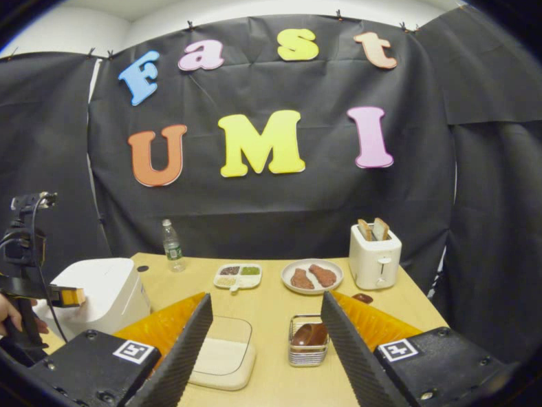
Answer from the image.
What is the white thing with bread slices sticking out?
It is a toaster.
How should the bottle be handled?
Grip it gently and keep it upright.
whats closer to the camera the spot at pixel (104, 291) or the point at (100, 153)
the spot at pixel (104, 291)
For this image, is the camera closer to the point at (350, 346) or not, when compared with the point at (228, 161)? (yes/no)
yes
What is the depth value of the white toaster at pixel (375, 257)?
534 millimetres
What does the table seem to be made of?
The table seems to be made of light-coloured wood.
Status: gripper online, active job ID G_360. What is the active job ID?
G_360
